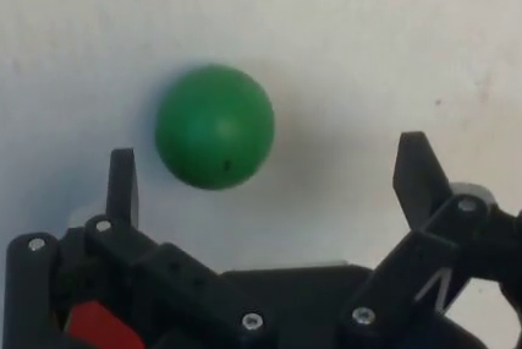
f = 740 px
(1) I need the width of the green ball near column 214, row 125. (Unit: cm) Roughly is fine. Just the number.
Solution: 4
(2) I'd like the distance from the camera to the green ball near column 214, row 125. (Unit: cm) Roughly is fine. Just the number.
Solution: 25
